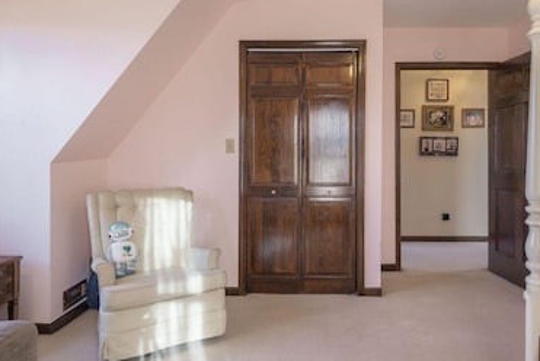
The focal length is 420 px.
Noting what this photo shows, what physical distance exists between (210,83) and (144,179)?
1022 mm

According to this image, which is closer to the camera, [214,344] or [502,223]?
[214,344]

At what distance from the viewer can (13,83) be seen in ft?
9.70

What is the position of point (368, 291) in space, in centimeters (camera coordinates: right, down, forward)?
(87, 96, 362)

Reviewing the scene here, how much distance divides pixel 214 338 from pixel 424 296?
6.19 ft

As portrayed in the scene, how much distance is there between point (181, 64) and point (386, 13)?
1976 millimetres

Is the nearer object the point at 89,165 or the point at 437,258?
the point at 89,165

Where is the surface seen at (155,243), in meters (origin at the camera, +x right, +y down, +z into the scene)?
(-0.82, 0.45, 3.11)

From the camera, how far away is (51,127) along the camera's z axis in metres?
2.94

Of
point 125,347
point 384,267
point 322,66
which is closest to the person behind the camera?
point 125,347

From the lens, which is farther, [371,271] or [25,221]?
[371,271]

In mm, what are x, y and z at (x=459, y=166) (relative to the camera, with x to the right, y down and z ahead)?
(2830, -208, 6100)

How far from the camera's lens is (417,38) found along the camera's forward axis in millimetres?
4303

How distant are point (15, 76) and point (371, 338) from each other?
2.98m

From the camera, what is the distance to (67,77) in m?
2.94

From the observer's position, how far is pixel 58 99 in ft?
9.65

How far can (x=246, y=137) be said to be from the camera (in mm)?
3707

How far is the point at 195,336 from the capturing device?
2.68 metres

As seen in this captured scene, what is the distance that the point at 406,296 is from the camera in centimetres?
363

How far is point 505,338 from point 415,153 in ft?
12.4

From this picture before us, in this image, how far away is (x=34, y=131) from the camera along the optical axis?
9.66 feet

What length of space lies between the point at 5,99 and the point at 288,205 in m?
2.23

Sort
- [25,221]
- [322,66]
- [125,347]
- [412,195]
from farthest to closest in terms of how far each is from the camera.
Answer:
[412,195], [322,66], [25,221], [125,347]
